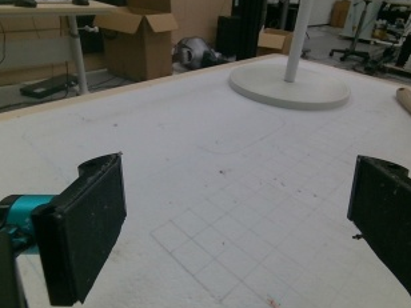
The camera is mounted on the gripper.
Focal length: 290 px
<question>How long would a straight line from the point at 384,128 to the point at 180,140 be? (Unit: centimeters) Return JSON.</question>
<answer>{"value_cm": 28}</answer>
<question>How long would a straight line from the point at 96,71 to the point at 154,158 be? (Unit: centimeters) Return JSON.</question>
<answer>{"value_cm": 253}</answer>
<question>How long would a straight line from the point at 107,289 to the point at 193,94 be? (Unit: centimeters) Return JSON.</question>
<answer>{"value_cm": 34}</answer>
